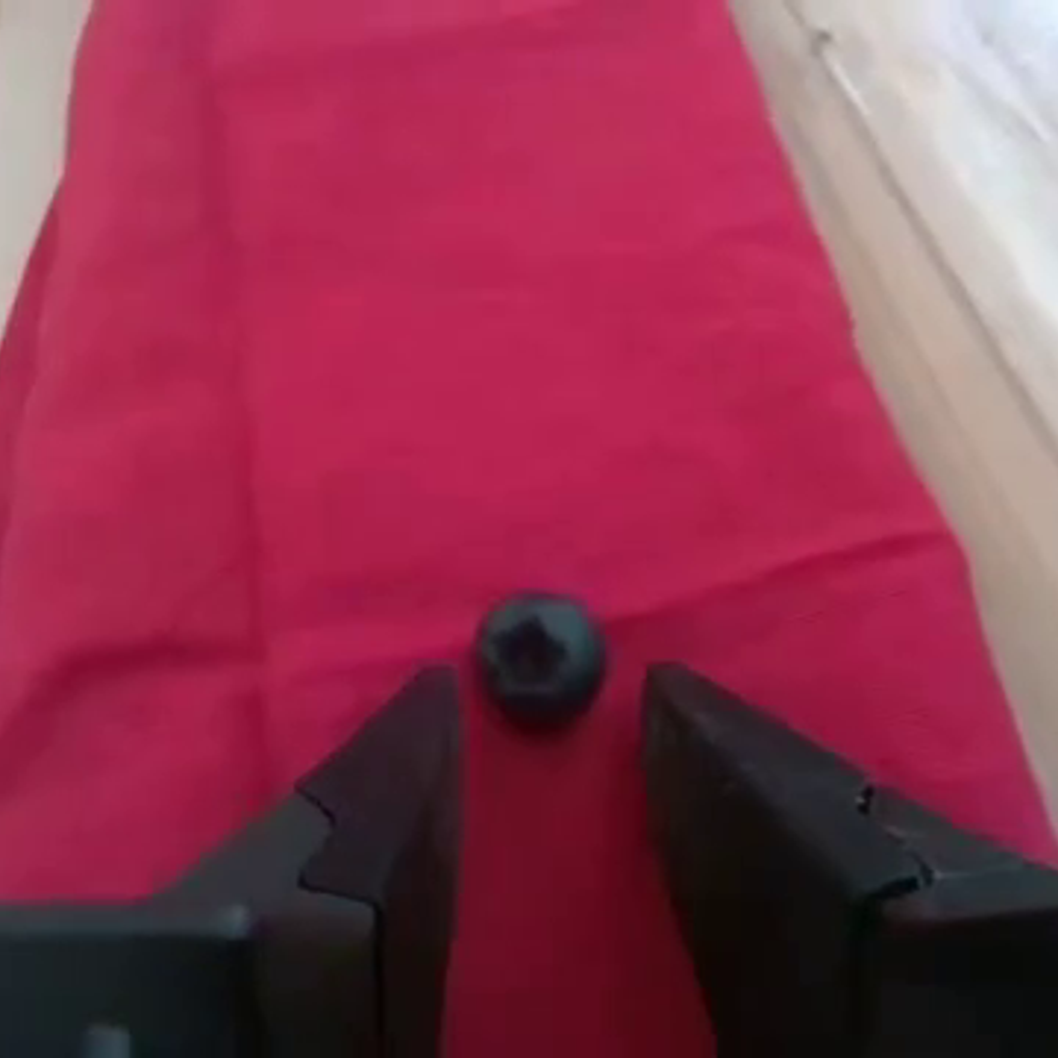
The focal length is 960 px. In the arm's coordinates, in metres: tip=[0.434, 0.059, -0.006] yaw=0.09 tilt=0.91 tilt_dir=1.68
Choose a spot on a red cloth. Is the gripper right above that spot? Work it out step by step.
Red cloth: pixel (430, 368)
Going straight down, the gripper lands at: (554, 696)
Gap right in the image ≈ -0.015 m
Gap up in the image ≈ 0.053 m
Image right, in the arm's axes = (cos(yaw), sin(yaw)) = (cos(0.09), sin(0.09)) = (0.996, 0.090)
Image up, in the arm's axes = (-sin(yaw), cos(yaw)) = (-0.090, 0.996)
Move = gap right · image right + gap up · image up = -0.015 · (0.996, 0.090) + 0.053 · (-0.090, 0.996) = (-0.020, 0.051) m
New position = tip + move = (0.434, 0.059) + (-0.020, 0.051) = (0.414, 0.110) m
Length of the move = √((-0.020)² + 0.051²) = 0.055 m
Lined up (within 0.02 m)? 0.055 ≥ 0.02, so no
